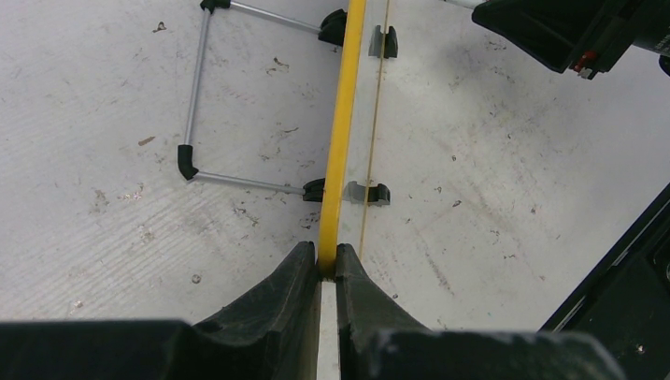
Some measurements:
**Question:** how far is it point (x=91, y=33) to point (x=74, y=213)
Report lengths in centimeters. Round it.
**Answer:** roughly 13 centimeters

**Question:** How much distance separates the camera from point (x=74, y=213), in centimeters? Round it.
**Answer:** Looks like 28 centimeters.

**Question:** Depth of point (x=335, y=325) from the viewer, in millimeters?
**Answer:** Roughly 74 millimeters.

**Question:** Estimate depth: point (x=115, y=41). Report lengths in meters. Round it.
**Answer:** I'd say 0.31 meters.

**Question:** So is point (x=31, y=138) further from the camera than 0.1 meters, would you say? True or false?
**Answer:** True.

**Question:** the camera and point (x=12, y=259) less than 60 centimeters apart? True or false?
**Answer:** True.

